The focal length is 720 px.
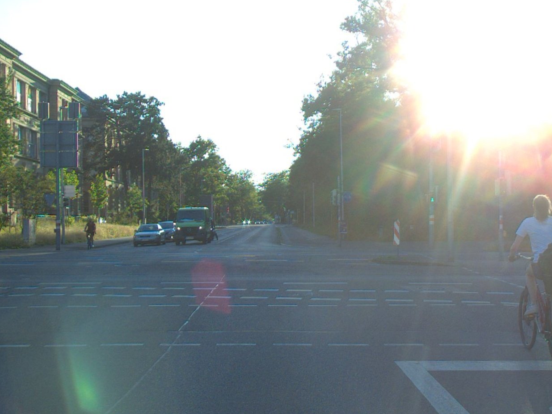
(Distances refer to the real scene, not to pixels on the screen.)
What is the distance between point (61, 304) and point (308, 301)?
456 centimetres

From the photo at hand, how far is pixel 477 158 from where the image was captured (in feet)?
144

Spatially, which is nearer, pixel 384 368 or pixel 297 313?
pixel 384 368

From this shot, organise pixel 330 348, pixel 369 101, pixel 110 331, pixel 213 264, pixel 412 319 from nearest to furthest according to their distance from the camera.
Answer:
pixel 330 348, pixel 110 331, pixel 412 319, pixel 213 264, pixel 369 101

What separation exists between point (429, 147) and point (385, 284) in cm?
2683

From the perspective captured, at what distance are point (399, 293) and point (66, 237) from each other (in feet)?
131

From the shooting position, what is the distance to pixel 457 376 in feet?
22.9

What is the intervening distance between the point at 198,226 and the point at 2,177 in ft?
38.9

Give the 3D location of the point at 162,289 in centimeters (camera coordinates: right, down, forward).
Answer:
(-251, 174, 1603)

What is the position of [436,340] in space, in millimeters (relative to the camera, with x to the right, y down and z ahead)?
(2070, 1632, 9223)

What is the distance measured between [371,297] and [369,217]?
3404 centimetres

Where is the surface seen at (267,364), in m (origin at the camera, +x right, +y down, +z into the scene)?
(-0.10, 1.59, 7.63)

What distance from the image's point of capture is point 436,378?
6991 millimetres

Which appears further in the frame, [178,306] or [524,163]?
[524,163]

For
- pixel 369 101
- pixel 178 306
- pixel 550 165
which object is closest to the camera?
pixel 178 306

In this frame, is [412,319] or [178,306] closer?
[412,319]

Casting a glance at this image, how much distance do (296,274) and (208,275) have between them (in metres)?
2.43

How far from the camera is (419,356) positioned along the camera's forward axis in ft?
26.4

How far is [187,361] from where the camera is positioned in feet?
25.6

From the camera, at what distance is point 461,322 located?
1073cm

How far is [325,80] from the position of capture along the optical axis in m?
55.7

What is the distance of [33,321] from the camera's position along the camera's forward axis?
11.2 m

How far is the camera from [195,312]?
1194cm
